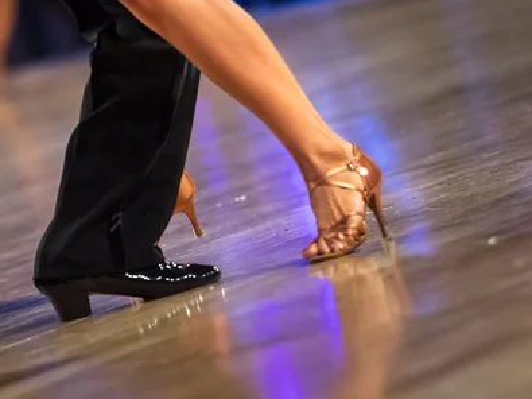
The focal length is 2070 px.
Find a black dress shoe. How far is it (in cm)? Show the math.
Pixel: (124, 286)
Edge pixels: (47, 297), (220, 271)
Size in pixels = sqrt((220 - 47)**2 + (297 - 271)**2) = 175 px
Real size ~ 27.0 cm
Distance = focal length * real size / size in pixels = 2070 * 27.0 / 175 = 319.4 cm
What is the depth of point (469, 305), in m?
2.702
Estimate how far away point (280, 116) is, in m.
3.136
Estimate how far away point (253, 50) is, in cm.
312.2
